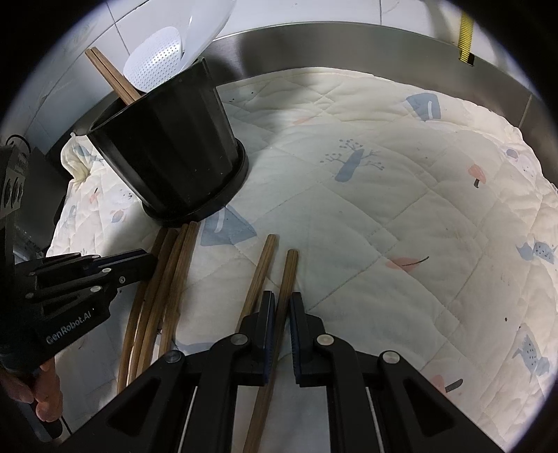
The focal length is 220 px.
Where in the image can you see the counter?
(314, 45)

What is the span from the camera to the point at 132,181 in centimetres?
12.4

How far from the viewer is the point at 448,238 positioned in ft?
0.40

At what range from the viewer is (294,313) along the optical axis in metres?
0.10

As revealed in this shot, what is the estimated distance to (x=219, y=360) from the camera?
65 millimetres

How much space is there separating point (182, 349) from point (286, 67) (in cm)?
29.1

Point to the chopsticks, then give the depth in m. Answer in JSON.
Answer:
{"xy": [177, 279], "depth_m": 0.142}

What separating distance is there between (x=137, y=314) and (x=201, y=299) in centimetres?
6.0

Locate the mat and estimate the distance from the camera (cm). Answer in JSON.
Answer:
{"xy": [383, 209], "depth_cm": 14.3}

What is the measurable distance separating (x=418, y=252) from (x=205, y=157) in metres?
0.16

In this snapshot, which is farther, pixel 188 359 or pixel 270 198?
pixel 270 198

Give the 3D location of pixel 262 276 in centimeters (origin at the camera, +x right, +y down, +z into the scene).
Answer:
(-1.1, 2.2, 13.3)

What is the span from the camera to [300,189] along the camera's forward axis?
0.16m

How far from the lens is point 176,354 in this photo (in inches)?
2.61

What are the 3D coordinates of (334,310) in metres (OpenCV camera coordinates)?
(0.032, 0.041, 0.118)

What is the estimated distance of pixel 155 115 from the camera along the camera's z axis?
3.56 inches

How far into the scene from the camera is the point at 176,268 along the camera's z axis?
14.5 centimetres

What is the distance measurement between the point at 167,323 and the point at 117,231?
135mm

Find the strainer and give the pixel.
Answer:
[157,66]

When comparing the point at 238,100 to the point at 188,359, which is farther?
the point at 238,100

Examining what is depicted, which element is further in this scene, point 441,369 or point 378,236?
point 378,236
